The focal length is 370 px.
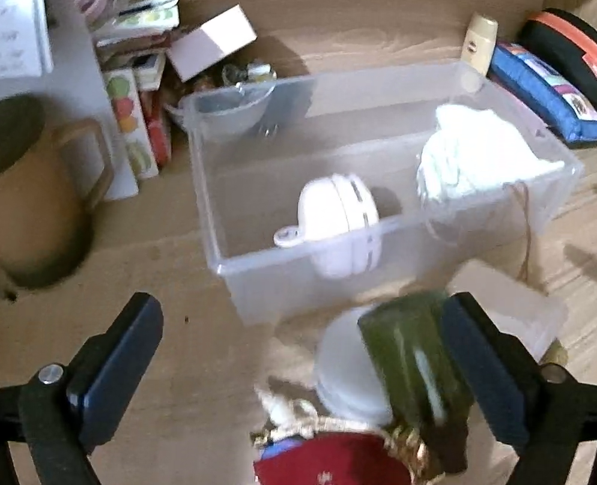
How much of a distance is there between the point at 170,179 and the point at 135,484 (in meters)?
0.237

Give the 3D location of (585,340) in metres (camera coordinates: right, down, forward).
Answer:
(0.205, 0.079, 0.201)

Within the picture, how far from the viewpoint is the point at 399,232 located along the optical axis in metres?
0.186

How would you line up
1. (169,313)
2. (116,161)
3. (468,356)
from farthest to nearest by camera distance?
(116,161)
(169,313)
(468,356)

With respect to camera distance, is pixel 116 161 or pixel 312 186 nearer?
pixel 312 186

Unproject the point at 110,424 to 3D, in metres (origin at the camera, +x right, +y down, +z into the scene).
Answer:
(-0.044, 0.044, 0.071)

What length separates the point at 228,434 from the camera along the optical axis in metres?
0.179

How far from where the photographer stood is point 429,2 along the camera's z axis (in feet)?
1.110

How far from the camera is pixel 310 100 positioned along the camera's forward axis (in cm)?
28.4

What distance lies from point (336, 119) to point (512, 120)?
151mm

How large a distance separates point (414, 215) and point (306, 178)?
0.137 m

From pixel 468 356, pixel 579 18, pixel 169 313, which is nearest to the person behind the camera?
pixel 468 356

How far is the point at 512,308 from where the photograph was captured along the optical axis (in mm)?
159

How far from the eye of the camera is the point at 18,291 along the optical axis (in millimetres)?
221

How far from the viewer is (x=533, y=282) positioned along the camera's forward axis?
9.27 inches

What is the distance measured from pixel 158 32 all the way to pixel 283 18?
165 mm

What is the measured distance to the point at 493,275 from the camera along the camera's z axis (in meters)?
0.181

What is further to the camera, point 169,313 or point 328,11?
point 328,11

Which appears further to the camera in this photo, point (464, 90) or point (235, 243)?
point (464, 90)

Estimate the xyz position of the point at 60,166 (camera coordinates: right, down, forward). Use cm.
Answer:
(-15.5, -4.5, 20.1)

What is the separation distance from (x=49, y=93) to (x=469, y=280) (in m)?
0.287

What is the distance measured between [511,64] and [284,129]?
0.288m

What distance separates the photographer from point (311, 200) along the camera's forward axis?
8.09 inches
